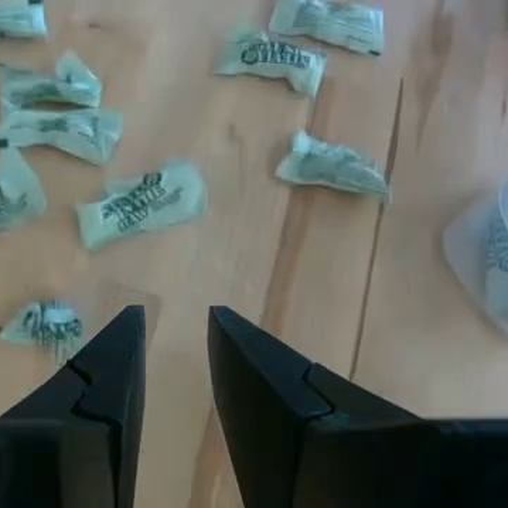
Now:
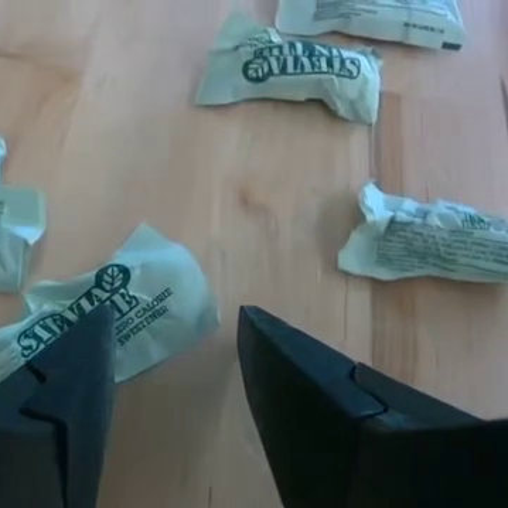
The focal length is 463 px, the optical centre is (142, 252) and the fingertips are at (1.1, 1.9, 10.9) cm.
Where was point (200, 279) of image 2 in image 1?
[199, 184]
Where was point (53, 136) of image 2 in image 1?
[127, 83]
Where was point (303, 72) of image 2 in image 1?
[276, 62]
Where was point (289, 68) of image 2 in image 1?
[268, 58]
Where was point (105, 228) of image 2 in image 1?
[151, 143]
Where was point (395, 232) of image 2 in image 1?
[309, 159]
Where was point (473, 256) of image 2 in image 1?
[345, 176]
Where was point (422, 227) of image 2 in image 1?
[323, 158]
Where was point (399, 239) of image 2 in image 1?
[310, 163]
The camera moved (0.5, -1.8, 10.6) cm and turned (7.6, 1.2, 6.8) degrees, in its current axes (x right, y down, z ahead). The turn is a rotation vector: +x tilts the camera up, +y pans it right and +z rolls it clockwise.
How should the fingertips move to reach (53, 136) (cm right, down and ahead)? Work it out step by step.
Same point in image 1: (127, 83)
Lens distortion: small
Corrected for the turn = (127, 83) rotated by (-7.6, -1.2, -6.8) degrees = (102, 153)
Disparity in x = 102 - 53 = 49 px
Pixels from centre = 102 - 142 = -40 px
Depth = (focal length * move right - pixels from centre * move ahead) / disparity = (463 * 0.5 - (-40) * 10.6) / 49 = (231.5 - (-424)) / 49 = 655.5 / 49 = 13.4 cm
Right of the camera = (x - centre x) * depth / focal length = (53 - 142) * 13.4 / 463 = -2.6 cm
Down from the camera = (y - centre y) * depth / focal length = (136 - 252) * 13.4 / 463 = -3.4 cm
Offset = (right, down, depth) - fingertips = (-2.6, -3.4, 13.4) - (1.1, 1.9, 10.9) = (-3.7, -5.3, 2.5) cm
Between the fingers? no
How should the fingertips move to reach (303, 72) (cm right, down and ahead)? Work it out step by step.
Same point in image 1: (276, 62)
Lens distortion: small
Corrected for the turn = (276, 62) rotated by (-7.6, -1.2, -6.8) degrees = (241, 118)
Disparity in x = 241 - 303 = -62 px
Pixels from centre = 241 - 142 = 99 px
Depth = (focal length * move right - pixels from centre * move ahead) / disparity = (463 * 0.5 - 99 * 10.6) / (-62) = (231.5 - 1049.4) / (-62) = -817.9 / (-62) = 13.2 cm
Right of the camera = (x - centre x) * depth / focal length = (303 - 142) * 13.2 / 463 = 4.6 cm
Down from the camera = (y - centre y) * depth / focal length = (72 - 252) * 13.2 / 463 = -5.1 cm
Offset = (right, down, depth) - fingertips = (4.6, -5.1, 13.2) - (1.1, 1.9, 10.9) = (3.5, -7.0, 2.3) cm
Between the fingers? no
